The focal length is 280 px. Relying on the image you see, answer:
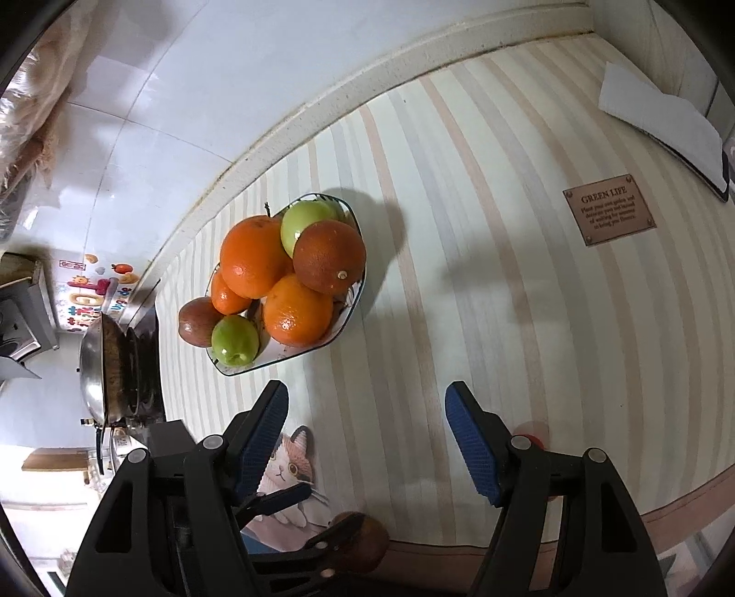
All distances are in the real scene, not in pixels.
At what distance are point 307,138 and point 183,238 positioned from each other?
12.97 inches

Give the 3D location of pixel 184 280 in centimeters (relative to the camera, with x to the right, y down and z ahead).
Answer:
(-36.0, -6.3, 48.1)

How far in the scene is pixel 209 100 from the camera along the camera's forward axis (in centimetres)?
22.6

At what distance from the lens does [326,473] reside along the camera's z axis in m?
0.26

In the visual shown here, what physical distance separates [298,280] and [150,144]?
0.31 meters

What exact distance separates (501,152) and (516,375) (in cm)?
18.2

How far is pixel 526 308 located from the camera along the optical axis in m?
0.18

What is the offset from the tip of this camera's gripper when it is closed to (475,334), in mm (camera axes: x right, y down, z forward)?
(80, -20, 68)

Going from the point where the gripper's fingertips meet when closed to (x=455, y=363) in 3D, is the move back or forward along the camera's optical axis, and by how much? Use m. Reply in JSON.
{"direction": "forward", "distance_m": 0.074}

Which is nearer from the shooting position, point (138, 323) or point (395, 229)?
point (395, 229)

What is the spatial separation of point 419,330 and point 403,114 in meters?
0.23

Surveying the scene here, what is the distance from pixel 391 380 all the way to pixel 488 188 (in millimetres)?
178

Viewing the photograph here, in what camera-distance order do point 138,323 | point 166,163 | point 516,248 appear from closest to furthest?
point 516,248 → point 166,163 → point 138,323

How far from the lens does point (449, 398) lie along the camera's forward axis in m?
0.11

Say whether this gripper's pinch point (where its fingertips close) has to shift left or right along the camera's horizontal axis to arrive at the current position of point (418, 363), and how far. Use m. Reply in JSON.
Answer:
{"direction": "right", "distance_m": 0.041}

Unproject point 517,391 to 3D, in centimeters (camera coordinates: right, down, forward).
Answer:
(10.8, 5.7, 17.6)

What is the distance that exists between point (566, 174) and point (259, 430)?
0.842 ft

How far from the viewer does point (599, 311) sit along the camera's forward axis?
149 millimetres

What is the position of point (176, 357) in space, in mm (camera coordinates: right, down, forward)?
(-384, 91, 480)

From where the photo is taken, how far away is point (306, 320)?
222mm

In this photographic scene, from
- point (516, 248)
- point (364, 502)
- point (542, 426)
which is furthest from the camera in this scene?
point (364, 502)

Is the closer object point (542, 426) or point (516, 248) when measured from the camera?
point (542, 426)

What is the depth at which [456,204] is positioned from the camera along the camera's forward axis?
21.4cm

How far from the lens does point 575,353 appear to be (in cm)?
15.6

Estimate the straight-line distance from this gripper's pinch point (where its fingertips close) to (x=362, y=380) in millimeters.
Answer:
118

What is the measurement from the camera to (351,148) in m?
0.28

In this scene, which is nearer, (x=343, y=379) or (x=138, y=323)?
(x=343, y=379)
